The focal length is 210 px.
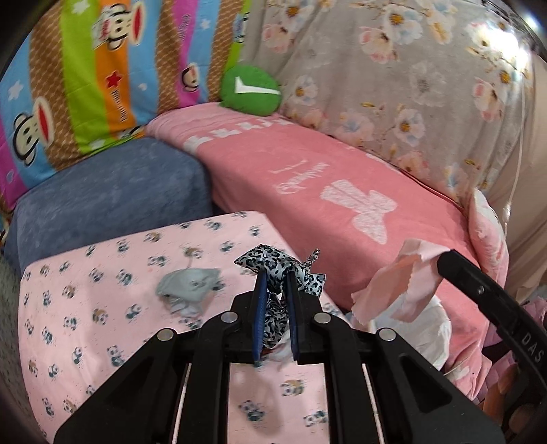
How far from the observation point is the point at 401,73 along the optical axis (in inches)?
24.84

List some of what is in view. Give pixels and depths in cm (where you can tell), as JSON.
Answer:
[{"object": "pink panda-print cloth", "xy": [103, 294]}, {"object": "pink wrapper", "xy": [400, 283]}, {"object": "floral cover", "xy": [393, 75], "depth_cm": 65.8}, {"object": "crumpled leopard-print wrapper", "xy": [279, 265], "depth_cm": 13.1}, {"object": "blue cushion", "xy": [113, 195], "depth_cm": 45.2}]

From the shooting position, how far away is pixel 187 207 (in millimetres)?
682

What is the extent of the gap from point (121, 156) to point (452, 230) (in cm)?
130.0

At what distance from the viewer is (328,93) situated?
89.0cm

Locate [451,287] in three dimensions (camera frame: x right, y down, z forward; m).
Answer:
(0.470, 0.174, 0.409)

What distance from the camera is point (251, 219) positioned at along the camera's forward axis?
49.9 cm

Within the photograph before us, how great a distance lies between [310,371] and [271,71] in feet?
4.35

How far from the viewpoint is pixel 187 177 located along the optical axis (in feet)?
2.06

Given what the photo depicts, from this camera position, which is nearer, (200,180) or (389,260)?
(389,260)

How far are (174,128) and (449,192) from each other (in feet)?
4.23

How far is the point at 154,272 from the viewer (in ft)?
1.07

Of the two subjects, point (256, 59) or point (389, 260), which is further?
point (256, 59)

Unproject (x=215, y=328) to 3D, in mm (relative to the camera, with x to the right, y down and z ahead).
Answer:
(-24, 40, 70)

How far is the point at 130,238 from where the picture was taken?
36.3cm

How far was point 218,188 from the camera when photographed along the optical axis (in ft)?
2.23

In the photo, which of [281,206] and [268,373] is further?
[281,206]

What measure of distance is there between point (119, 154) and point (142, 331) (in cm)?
69.3
